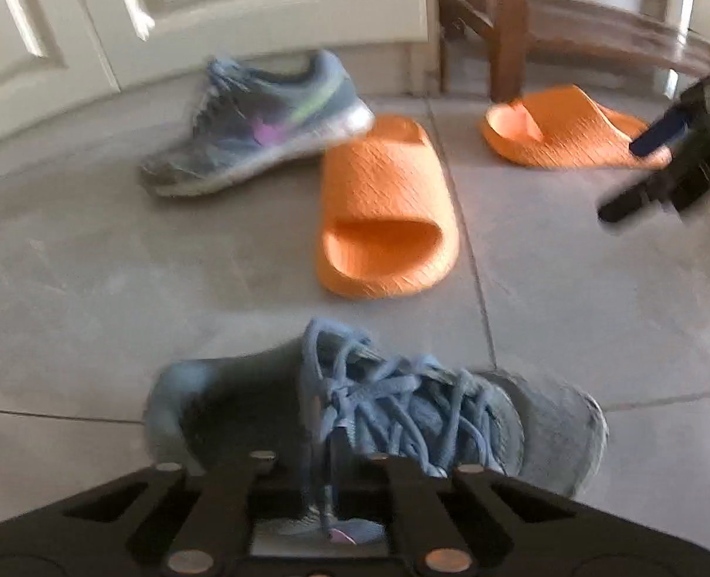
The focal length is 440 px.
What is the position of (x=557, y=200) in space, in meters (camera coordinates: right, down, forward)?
(0.215, -0.097, 0.423)

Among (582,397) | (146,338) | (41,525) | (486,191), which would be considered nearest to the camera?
(41,525)

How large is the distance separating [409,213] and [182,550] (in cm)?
31.7

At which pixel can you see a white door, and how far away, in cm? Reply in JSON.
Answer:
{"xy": [36, 20], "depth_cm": 39.7}

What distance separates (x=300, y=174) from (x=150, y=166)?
16.8 cm

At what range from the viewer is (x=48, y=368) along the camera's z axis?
33.1 centimetres

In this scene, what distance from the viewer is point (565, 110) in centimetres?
43.1

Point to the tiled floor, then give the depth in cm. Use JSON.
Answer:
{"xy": [65, 296], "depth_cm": 38.8}

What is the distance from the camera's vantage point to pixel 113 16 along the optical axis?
42.6 centimetres

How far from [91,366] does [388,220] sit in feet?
0.950

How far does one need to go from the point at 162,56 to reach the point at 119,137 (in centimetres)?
17.6

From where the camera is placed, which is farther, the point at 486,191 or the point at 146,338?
the point at 486,191

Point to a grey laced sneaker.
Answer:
(388,407)

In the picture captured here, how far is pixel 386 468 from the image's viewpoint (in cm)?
9.8

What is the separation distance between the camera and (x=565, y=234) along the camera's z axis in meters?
0.390

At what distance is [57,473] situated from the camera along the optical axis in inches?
10.39

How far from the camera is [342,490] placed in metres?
0.094

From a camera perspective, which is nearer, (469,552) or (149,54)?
(469,552)

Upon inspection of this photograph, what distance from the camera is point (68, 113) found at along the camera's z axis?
0.556 meters

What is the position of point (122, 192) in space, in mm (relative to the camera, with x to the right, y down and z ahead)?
(-294, -129, 494)
